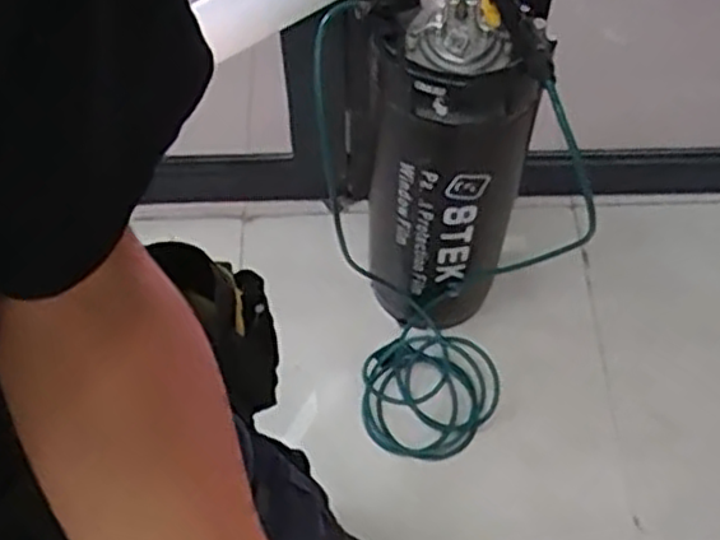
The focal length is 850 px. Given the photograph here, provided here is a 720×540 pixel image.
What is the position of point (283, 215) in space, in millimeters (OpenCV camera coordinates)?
(-139, -99, 1541)

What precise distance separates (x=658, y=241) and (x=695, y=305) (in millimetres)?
127

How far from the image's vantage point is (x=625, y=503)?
1302mm

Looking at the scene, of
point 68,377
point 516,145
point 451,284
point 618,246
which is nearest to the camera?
point 68,377

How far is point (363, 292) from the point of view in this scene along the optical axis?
148.7cm

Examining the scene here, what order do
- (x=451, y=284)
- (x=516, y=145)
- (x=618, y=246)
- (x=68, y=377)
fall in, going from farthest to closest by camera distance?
1. (x=618, y=246)
2. (x=451, y=284)
3. (x=516, y=145)
4. (x=68, y=377)

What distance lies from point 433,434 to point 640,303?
1.478 feet

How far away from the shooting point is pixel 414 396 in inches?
53.92

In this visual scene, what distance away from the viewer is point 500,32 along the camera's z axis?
36.98 inches

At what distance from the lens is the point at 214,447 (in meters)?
0.343

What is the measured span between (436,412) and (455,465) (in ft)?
0.382

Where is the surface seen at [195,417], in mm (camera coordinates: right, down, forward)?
(-66, 59, 343)

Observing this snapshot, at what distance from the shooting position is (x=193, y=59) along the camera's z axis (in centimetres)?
35.6

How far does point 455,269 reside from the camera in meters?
1.245

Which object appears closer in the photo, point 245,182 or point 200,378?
point 200,378

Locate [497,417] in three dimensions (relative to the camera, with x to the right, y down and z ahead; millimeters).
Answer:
(224, 240, 1397)

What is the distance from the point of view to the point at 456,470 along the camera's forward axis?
4.625 feet

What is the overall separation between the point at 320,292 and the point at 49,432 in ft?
3.894

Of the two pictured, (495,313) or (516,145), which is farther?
(495,313)

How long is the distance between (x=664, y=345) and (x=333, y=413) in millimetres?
580

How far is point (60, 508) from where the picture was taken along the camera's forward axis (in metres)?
0.334

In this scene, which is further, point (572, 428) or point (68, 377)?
point (572, 428)

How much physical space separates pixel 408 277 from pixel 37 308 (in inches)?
38.19
